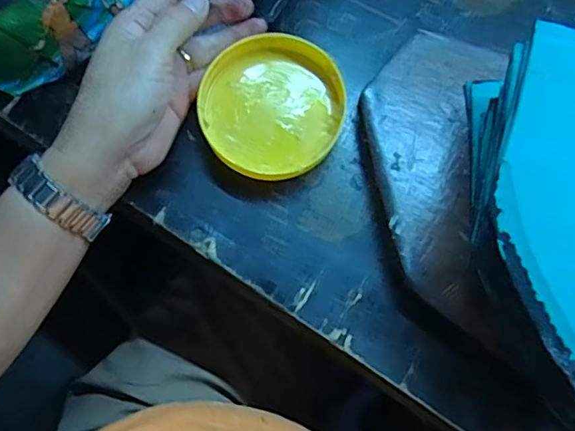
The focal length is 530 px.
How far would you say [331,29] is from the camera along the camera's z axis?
37.5cm

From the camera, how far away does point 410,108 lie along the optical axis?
0.34 metres

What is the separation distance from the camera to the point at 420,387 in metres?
0.32

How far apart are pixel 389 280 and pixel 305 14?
194 millimetres

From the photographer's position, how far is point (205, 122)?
33.1cm

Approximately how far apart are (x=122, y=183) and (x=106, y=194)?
0.01 m

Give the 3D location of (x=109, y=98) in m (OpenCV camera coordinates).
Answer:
(-0.093, -0.061, 0.274)

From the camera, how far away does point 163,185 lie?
0.34m

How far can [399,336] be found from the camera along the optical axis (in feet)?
1.05

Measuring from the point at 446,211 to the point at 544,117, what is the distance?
7.9cm

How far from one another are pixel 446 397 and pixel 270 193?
16.2 cm

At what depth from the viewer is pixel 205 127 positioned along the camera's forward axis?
33.1 centimetres

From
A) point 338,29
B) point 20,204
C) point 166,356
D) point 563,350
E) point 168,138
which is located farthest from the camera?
point 166,356

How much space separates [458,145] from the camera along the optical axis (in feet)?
1.09

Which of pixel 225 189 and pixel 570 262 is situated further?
pixel 225 189

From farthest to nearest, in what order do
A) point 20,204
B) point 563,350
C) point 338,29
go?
point 338,29
point 20,204
point 563,350

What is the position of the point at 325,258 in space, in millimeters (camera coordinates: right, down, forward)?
(23, 27, 332)

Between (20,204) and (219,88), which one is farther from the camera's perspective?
(219,88)

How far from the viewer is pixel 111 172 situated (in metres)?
0.29

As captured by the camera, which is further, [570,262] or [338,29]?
[338,29]

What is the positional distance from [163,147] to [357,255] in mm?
137

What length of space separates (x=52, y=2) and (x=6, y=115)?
0.09 meters

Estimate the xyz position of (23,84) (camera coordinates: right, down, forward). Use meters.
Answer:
(-0.180, -0.090, 0.355)
